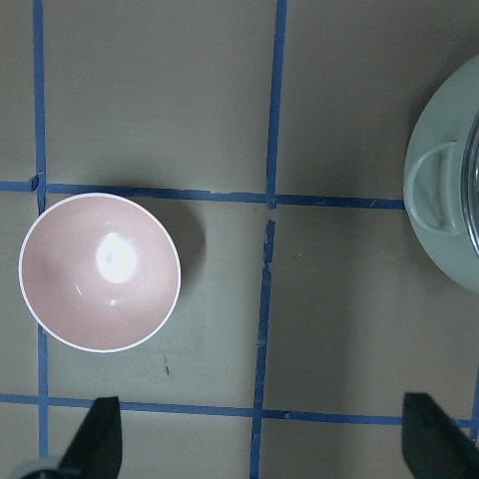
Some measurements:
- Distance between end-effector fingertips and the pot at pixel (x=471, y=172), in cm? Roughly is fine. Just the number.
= 27
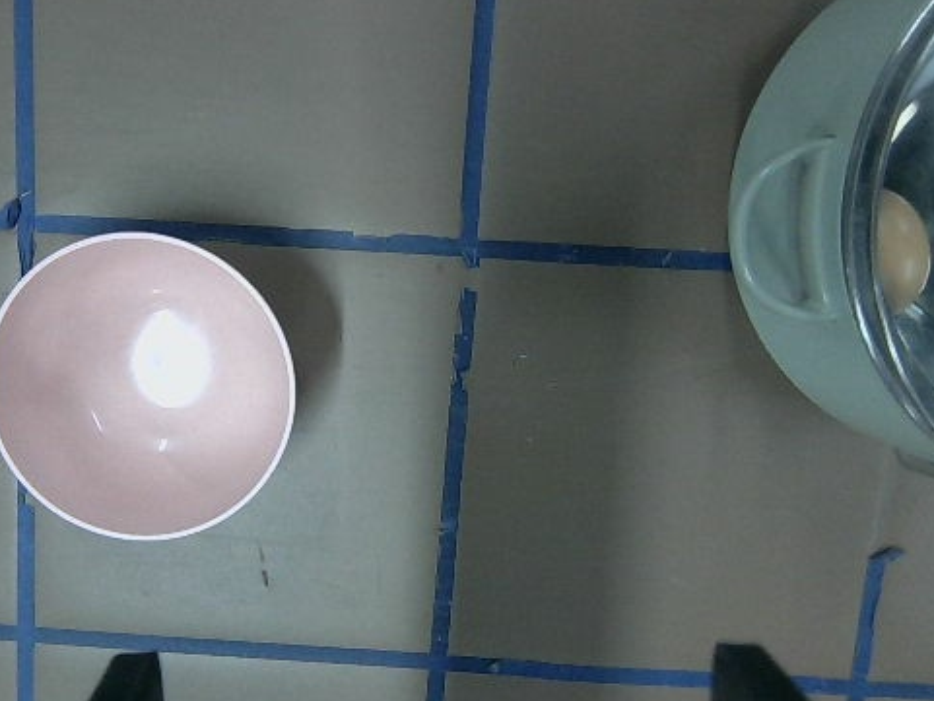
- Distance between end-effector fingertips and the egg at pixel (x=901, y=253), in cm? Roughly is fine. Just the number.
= 34
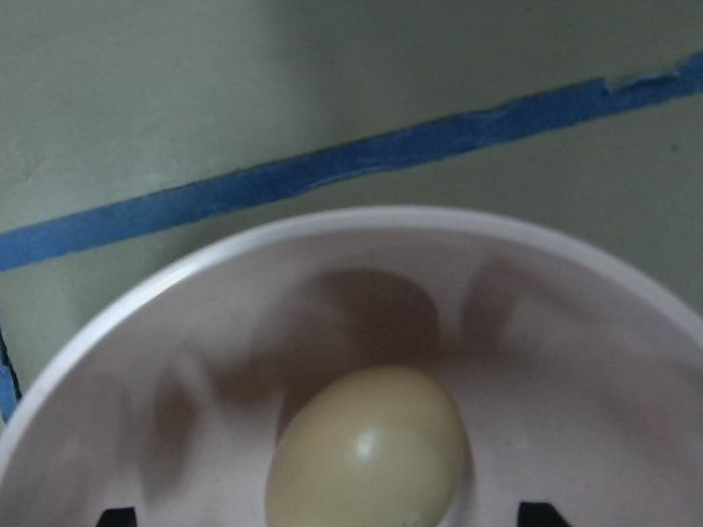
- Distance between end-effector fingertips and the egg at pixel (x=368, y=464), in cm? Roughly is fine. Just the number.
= 3
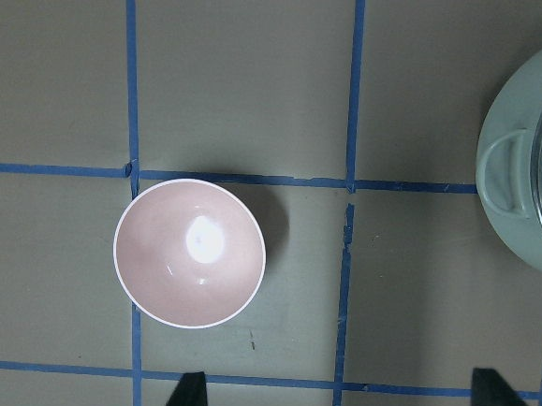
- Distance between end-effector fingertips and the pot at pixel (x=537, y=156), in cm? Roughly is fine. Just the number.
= 27
